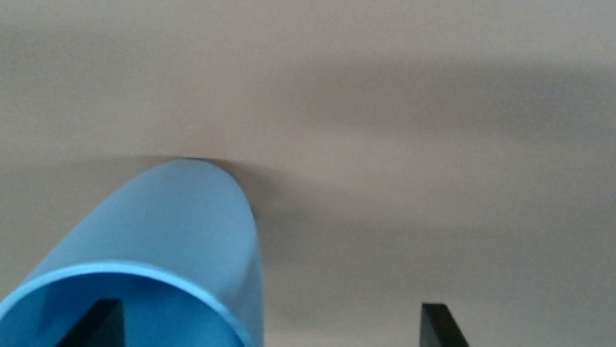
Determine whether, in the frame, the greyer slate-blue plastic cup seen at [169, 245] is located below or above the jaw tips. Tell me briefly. In the frame, the greyer slate-blue plastic cup seen at [169, 245] is above the jaw tips.
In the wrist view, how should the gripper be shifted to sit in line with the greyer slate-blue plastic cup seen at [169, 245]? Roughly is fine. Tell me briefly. Correction is 3 cm left and 3 cm up.
